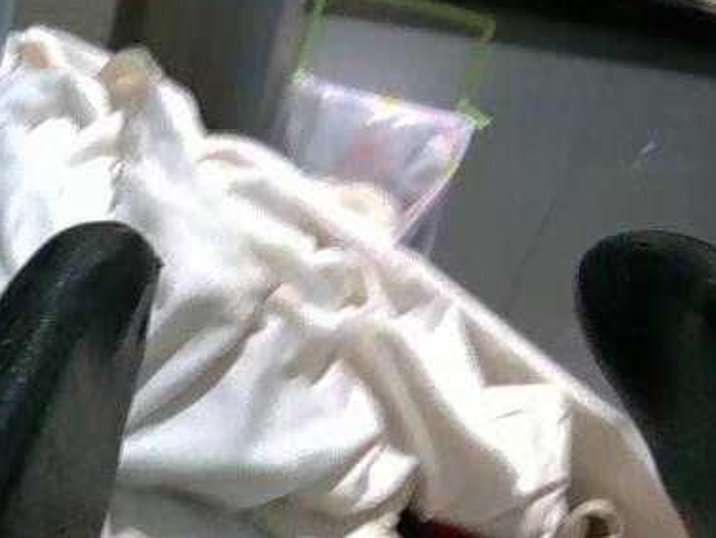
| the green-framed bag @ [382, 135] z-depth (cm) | 65 |
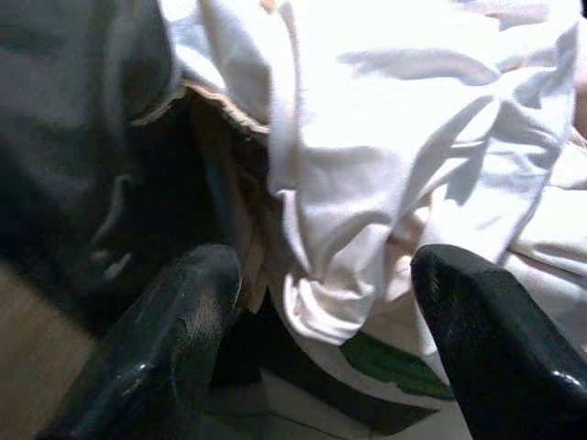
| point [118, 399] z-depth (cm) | 5 |
